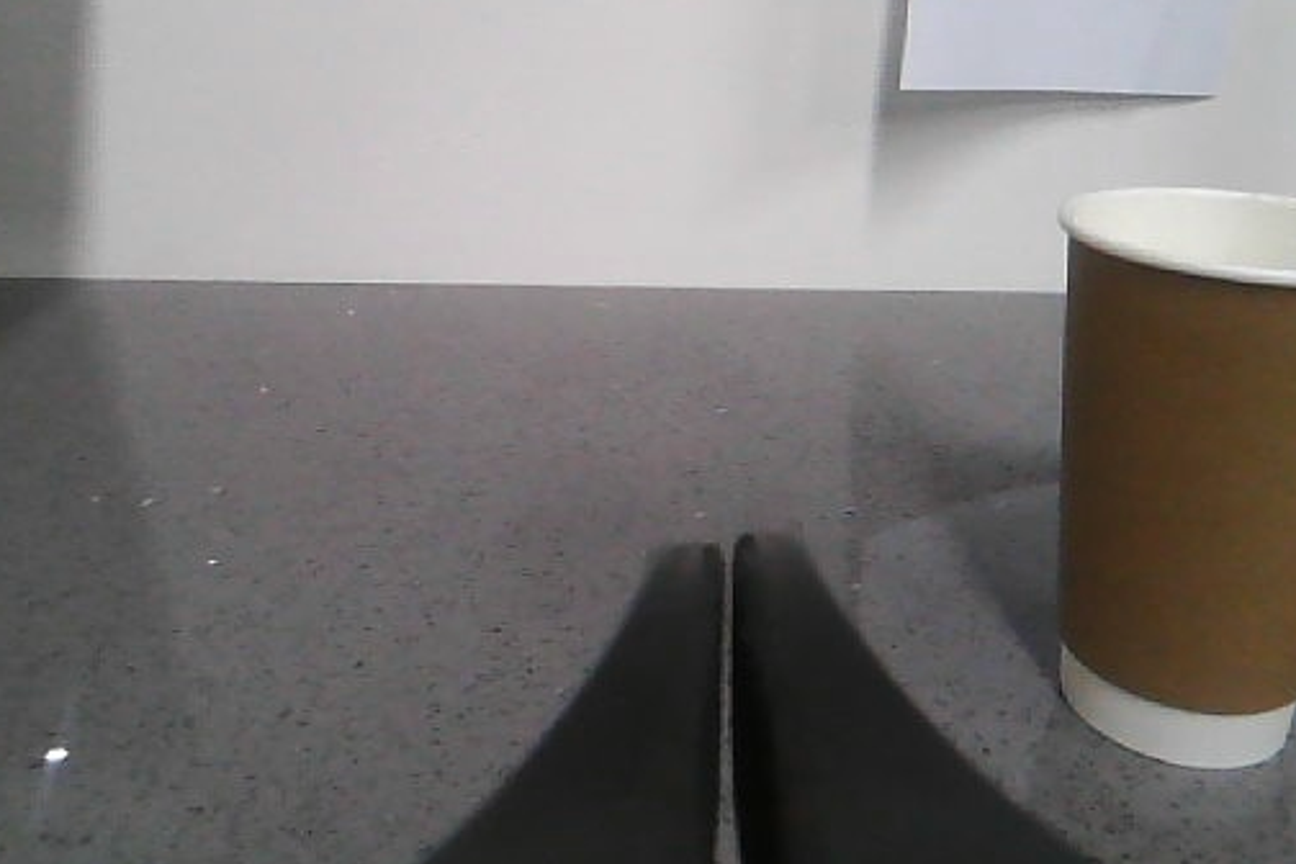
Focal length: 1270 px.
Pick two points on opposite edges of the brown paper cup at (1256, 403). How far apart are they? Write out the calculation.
Actual size: about 14.8 cm
Edges: (1254, 762), (1258, 197)
Size in the image = sqrt((1258 - 1254)^2 + (762 - 197)^2) = 565 px
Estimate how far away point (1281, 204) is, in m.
0.35
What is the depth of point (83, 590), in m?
0.37
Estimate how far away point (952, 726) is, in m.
0.32
